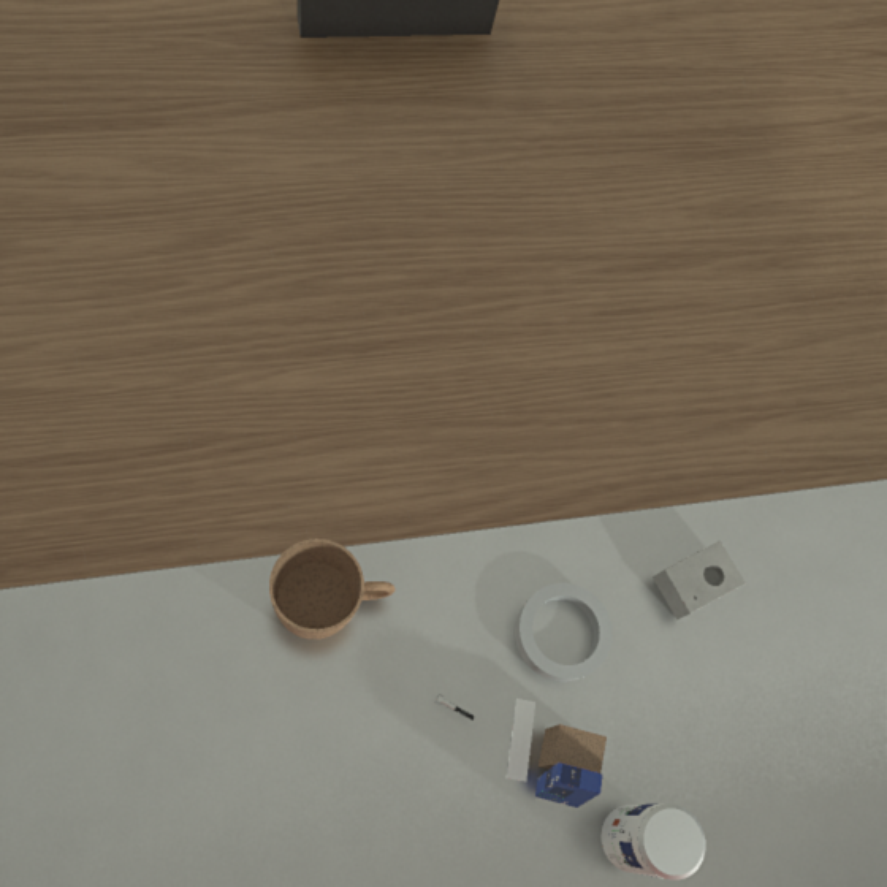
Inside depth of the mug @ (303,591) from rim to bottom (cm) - 7.2 centimeters
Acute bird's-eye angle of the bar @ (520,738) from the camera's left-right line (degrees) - 81 deg
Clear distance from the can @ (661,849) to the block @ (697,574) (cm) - 20.9 centimeters
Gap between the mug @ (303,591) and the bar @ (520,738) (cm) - 17.7 centimeters
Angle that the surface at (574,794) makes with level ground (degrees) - 78 deg
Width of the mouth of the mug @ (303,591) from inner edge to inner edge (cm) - 9.0 centimeters
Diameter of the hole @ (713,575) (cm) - 2.5 centimeters
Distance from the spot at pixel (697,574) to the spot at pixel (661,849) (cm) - 31.0 centimeters
